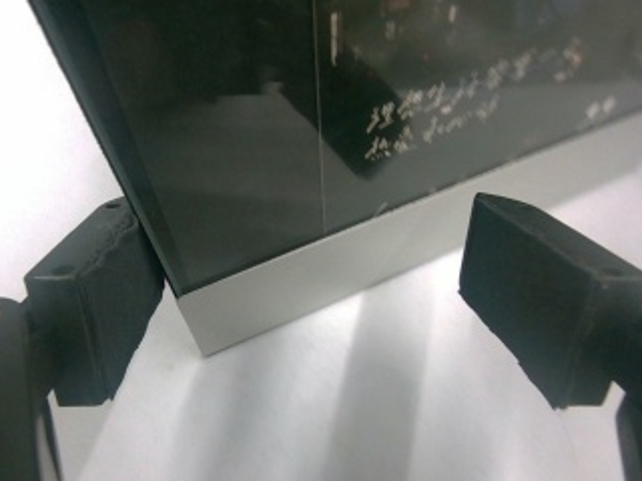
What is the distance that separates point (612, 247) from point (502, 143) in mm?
62

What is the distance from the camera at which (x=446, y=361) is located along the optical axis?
0.403 ft

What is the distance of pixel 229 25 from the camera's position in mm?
61

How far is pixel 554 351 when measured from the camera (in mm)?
77

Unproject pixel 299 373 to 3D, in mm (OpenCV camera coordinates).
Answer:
(-6, 36, 117)

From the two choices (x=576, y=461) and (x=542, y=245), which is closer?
(x=542, y=245)

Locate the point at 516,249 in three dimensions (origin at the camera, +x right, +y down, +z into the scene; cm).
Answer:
(3.6, 0.2, 8.5)

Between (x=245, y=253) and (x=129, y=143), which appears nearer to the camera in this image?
(x=129, y=143)

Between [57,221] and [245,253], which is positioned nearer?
[245,253]

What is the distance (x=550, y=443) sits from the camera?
0.115 meters

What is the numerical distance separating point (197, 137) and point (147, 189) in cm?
1.2

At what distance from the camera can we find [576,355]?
0.073 m

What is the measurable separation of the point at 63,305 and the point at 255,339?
0.206 ft

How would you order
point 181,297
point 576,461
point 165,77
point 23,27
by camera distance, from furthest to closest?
point 23,27 → point 576,461 → point 181,297 → point 165,77

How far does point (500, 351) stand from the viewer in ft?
0.412

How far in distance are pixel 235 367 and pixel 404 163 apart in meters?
0.069

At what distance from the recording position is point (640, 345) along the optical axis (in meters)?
0.069

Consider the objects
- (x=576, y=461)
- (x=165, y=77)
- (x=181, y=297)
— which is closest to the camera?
(x=165, y=77)

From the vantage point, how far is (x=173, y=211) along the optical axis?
0.242ft

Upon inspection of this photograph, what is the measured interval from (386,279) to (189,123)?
0.272 feet

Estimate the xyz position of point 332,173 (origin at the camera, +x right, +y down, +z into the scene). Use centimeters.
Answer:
(0.2, -1.4, 9.1)

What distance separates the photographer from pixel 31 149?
0.473 ft

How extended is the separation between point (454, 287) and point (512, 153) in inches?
1.63
